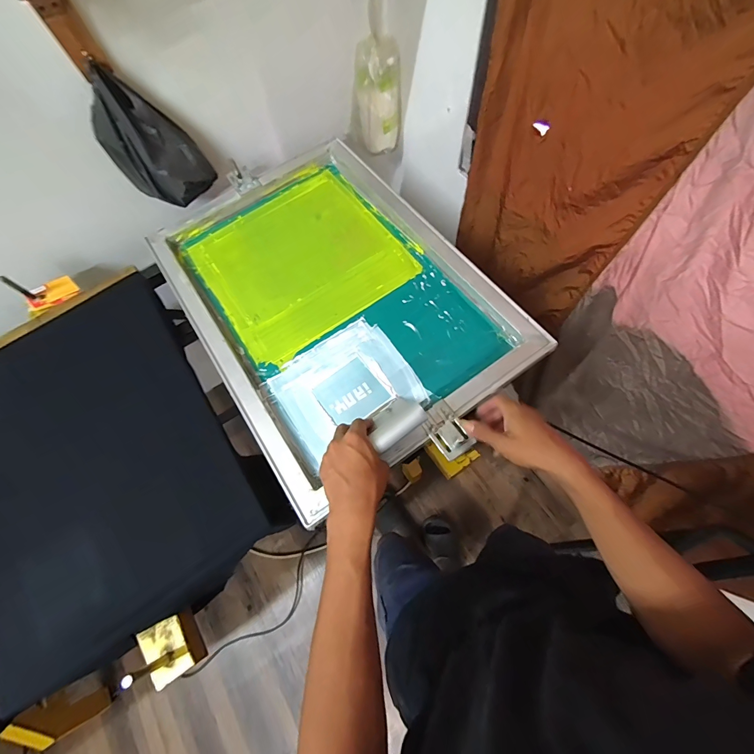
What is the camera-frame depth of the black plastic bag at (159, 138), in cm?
67.7
